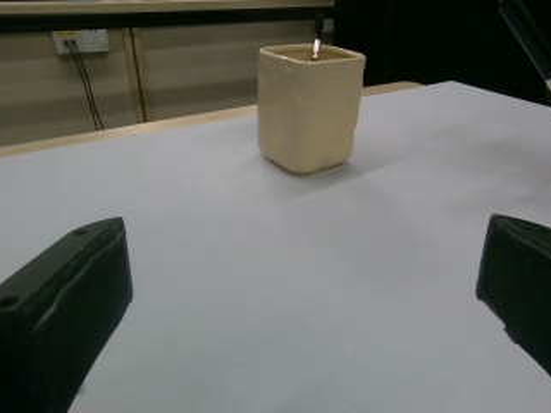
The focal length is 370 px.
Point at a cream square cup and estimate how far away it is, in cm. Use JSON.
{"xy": [309, 100], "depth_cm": 32.3}
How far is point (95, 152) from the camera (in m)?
0.408
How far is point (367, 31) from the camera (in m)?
1.464
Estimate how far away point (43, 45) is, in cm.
121.2
